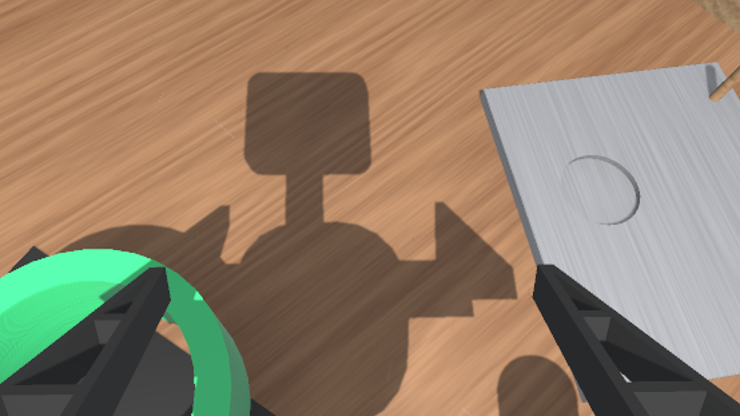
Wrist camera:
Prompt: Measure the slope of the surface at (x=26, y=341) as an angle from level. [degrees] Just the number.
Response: 90

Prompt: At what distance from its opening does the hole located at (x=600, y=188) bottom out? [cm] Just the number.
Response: 0.3

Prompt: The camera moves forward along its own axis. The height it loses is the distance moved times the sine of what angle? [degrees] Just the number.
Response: 64

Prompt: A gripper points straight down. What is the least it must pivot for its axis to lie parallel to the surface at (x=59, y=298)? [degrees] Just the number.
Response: 0

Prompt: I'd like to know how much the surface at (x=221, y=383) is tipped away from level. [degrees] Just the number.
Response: 0

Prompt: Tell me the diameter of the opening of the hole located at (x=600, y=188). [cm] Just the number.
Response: 3.6

